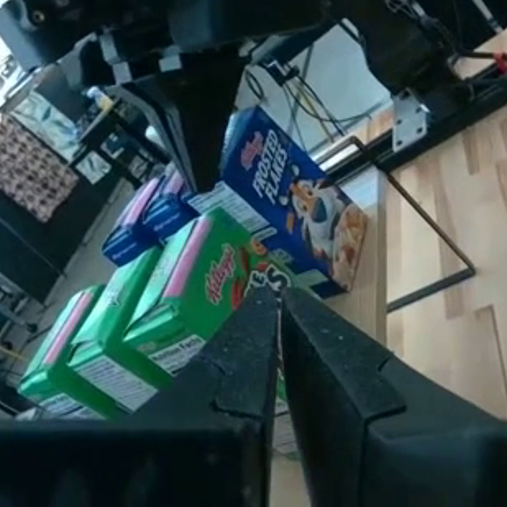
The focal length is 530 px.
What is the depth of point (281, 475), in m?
0.285
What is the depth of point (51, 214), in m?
5.854
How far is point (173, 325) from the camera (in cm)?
22.6
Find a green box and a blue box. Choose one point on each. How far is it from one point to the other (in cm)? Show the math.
Green box: pixel (123, 374), depth ≈ 26.9 cm
Blue box: pixel (274, 194), depth ≈ 32.7 cm
Offset across the image ≈ 12.4 cm
Depth offset = 32.7 - 26.9 = 5.8 cm
Total distance = √(offset across the image² + depth offset²) = √(12.4² + 5.8²) = 13.7 cm
